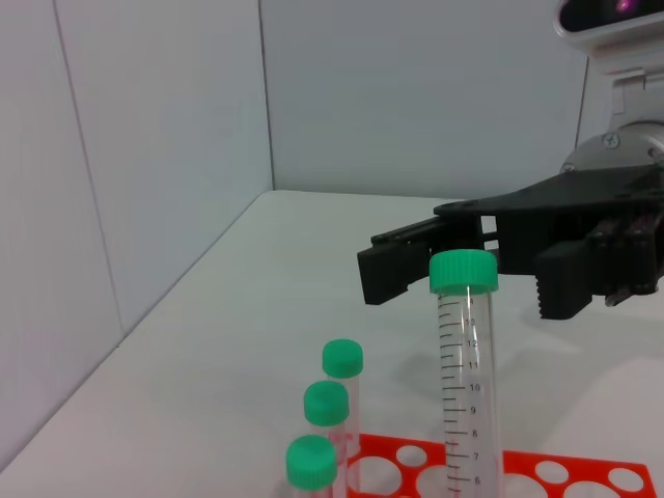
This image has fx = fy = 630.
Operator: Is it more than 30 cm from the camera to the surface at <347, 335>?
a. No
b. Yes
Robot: b
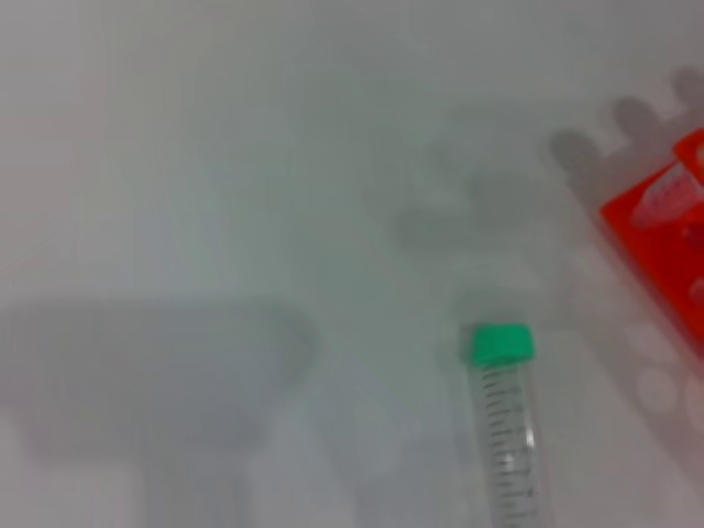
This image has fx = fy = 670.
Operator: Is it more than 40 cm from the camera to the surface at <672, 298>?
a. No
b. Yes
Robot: a
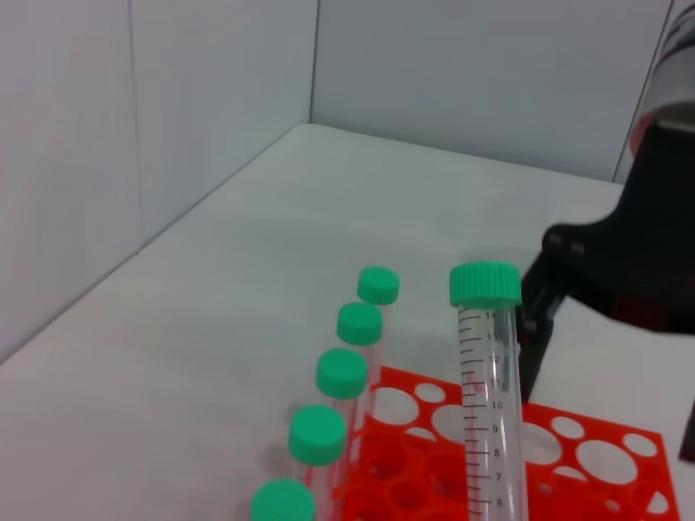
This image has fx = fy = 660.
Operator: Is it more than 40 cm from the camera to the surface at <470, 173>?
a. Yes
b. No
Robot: a
